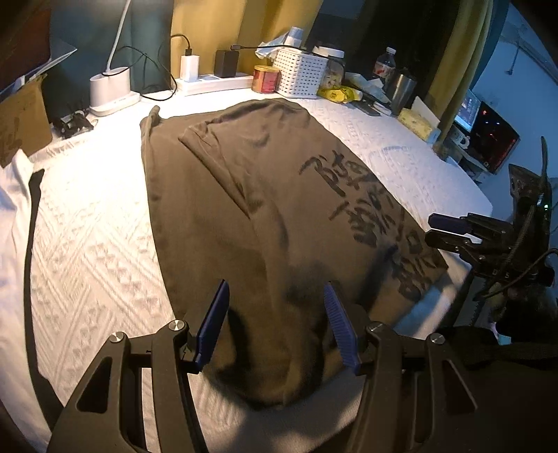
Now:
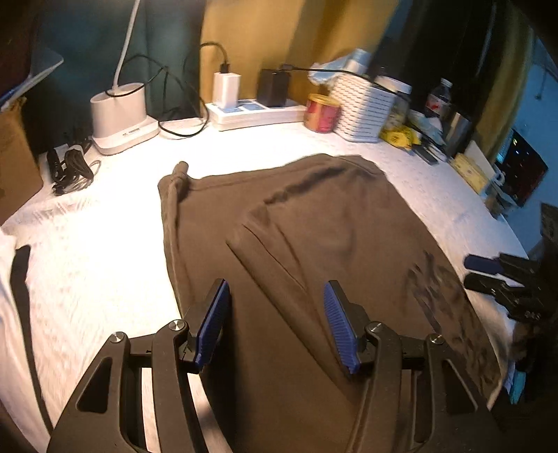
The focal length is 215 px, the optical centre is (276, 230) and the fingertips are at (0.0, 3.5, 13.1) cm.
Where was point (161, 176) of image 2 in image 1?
[141, 119]
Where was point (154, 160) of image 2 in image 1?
[137, 116]
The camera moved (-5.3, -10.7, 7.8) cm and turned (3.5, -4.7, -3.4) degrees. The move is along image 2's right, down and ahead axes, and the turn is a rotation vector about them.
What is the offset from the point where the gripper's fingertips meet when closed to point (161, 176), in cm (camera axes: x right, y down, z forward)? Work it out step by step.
Match in image 1: (141, 119)
Lens distortion: too large to triangulate
Depth by eye ~ 20.1 cm
Right of the camera ~ -12.3 cm
Down from the camera ~ -5.8 cm
Offset = (right, down, depth) - fingertips = (-12.3, -5.8, 20.1) - (0.0, 3.5, 13.1) = (-12.3, -9.3, 7.0) cm
Between the fingers? no
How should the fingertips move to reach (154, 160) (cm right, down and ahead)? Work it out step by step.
Match in image 1: (137, 116)
Lens distortion: too large to triangulate
Depth by eye ~ 21.6 cm
Right of the camera ~ -14.5 cm
Down from the camera ~ -8.4 cm
Offset = (right, down, depth) - fingertips = (-14.5, -8.4, 21.6) - (0.0, 3.5, 13.1) = (-14.5, -11.9, 8.5) cm
Between the fingers? no
